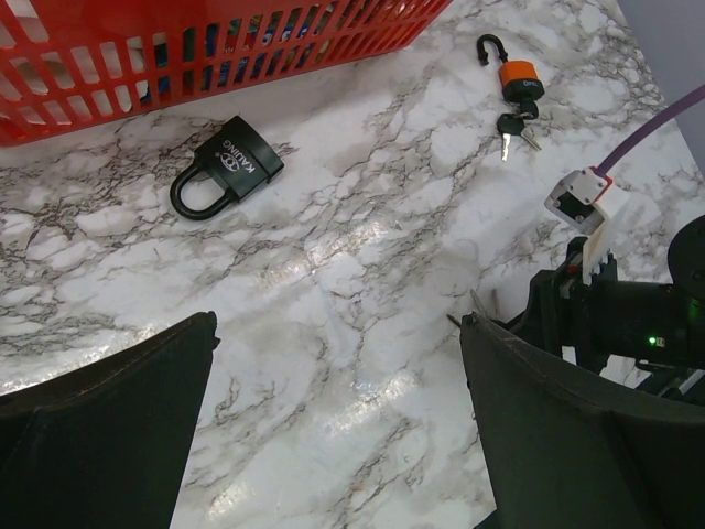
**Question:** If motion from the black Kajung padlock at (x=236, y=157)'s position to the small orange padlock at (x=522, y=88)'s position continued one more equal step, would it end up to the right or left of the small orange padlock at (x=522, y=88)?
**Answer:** right

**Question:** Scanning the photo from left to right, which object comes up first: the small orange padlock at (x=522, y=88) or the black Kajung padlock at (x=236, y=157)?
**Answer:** the black Kajung padlock

